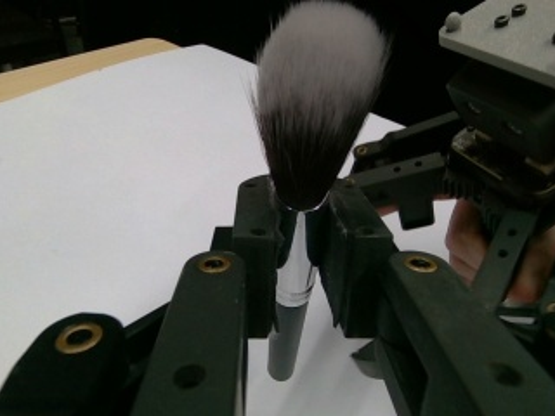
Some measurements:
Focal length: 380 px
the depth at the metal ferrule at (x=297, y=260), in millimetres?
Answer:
104 mm
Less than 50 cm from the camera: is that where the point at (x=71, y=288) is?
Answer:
Yes
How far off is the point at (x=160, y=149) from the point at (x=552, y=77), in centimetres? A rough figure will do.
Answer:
30 cm
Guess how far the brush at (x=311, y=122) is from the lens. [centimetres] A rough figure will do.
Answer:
7 cm
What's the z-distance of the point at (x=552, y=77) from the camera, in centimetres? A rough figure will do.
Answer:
12 cm
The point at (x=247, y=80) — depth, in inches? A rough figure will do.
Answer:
20 in
